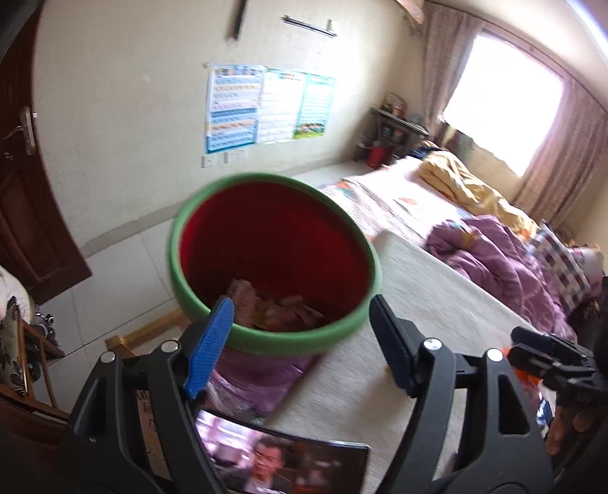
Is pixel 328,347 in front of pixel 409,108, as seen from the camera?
yes
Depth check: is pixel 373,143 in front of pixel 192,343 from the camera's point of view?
no
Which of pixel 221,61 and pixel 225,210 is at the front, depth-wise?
pixel 225,210
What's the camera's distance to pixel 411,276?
33 cm
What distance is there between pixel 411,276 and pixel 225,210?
29 cm
